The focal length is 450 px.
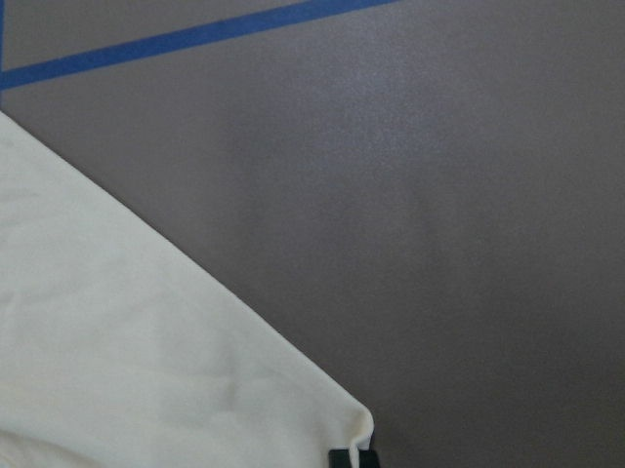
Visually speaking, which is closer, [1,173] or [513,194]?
[513,194]

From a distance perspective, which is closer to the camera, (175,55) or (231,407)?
(231,407)

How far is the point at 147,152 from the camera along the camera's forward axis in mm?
199

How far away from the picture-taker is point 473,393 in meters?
0.16

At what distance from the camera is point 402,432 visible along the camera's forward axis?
15.9 centimetres

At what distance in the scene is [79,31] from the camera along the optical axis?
0.22m

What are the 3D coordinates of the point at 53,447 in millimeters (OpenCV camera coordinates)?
(-102, 84, 175)

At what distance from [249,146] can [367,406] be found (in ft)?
0.37

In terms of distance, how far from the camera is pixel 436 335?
0.540 feet

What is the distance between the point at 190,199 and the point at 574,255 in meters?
0.15

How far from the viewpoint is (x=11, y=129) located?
0.21m

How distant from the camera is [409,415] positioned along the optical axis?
0.16 meters

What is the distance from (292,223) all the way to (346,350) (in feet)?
0.18

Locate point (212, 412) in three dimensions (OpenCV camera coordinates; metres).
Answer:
(-0.038, 0.068, 0.169)

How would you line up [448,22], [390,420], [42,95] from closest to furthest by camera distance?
1. [390,420]
2. [448,22]
3. [42,95]

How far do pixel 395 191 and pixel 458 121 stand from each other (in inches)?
1.51

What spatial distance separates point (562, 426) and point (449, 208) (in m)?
0.09

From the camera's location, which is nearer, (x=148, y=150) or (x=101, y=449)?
(x=101, y=449)

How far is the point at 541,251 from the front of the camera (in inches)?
6.52

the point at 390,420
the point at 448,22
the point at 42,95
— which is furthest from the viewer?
the point at 42,95

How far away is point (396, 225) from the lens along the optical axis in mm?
175

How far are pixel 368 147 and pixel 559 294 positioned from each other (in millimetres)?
90

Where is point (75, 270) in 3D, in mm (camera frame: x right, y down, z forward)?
(-101, 16, 191)
